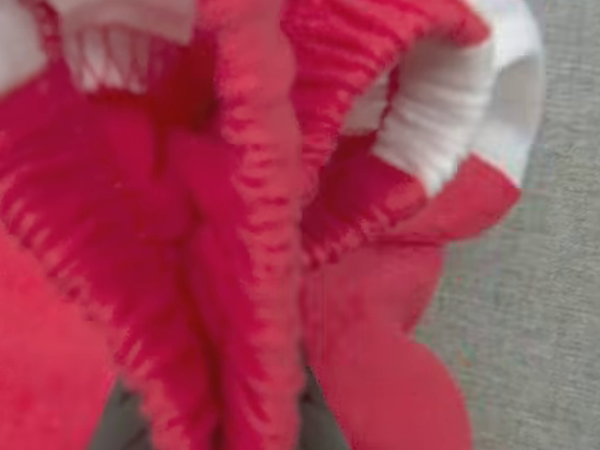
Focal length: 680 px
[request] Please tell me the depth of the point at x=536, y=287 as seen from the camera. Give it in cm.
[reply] ~17.2 centimetres
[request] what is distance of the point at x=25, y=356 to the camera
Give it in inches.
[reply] ~6.4 inches
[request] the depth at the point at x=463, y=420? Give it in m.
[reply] ~0.154 metres
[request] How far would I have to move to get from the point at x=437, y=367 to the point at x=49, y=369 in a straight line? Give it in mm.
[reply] ~90 millimetres
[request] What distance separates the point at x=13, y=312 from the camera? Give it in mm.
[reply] ~170 millimetres
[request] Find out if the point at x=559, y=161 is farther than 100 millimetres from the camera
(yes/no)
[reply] yes
